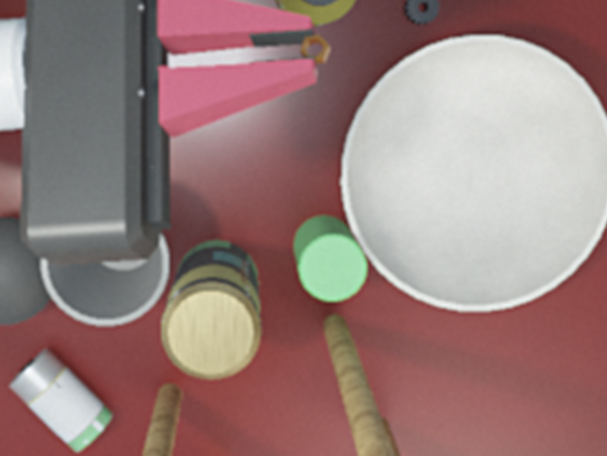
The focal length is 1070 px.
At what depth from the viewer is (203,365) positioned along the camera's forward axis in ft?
1.877

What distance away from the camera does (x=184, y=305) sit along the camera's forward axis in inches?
22.28

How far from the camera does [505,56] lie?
65.3 centimetres

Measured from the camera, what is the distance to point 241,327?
570 mm

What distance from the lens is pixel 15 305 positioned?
636mm

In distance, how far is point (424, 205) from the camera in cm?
69.6

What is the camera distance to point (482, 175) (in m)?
0.695

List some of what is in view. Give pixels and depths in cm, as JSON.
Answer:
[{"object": "cylinder", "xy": [329, 258], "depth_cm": 62.7}]
